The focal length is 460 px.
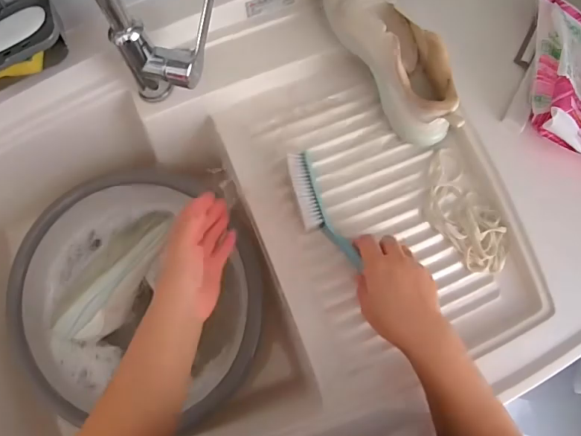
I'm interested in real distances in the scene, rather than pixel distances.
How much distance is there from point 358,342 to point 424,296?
0.361ft

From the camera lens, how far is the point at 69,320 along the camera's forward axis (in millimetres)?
612

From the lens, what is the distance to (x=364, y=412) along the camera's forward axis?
458 millimetres

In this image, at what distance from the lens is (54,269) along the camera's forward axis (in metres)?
0.64

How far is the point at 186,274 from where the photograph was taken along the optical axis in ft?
1.38

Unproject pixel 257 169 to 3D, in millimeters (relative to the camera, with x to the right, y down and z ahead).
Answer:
(-38, -57, 540)

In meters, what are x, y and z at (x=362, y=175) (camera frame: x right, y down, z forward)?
(0.085, -0.050, 0.536)

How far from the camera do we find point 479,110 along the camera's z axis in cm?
54.6

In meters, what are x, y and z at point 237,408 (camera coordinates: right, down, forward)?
(-0.065, 0.248, 0.558)

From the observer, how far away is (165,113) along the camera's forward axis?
567 millimetres

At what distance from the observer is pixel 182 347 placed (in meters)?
0.40

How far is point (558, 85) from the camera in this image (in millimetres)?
486

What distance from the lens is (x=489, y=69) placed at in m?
0.56
